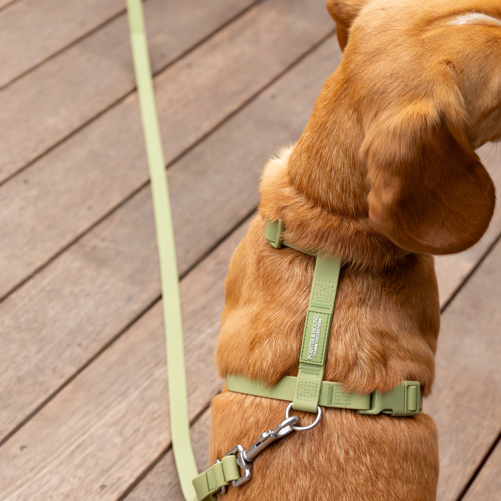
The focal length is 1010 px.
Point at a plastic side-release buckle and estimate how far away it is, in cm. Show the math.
Pixel: (397, 401)
Endpoints: (357, 411), (421, 395)
Apparent size = sqrt((421 - 357)^2 + (411 - 395)^2) = 66 px
Actual size ≈ 5.7 cm
Depth = focal length * actual size / apparent size = 1010 * 5.7 / 66 = 87.2 cm
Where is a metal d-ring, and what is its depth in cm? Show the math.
Pixel: (304, 426)
Endpoints: (285, 416), (317, 422)
Apparent size = sqrt((317 - 285)^2 + (422 - 416)^2) = 33 px
Actual size ≈ 2.8 cm
Depth = focal length * actual size / apparent size = 1010 * 2.8 / 33 = 85.7 cm
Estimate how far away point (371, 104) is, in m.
0.829
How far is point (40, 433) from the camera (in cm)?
115.1
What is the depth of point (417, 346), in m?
0.896
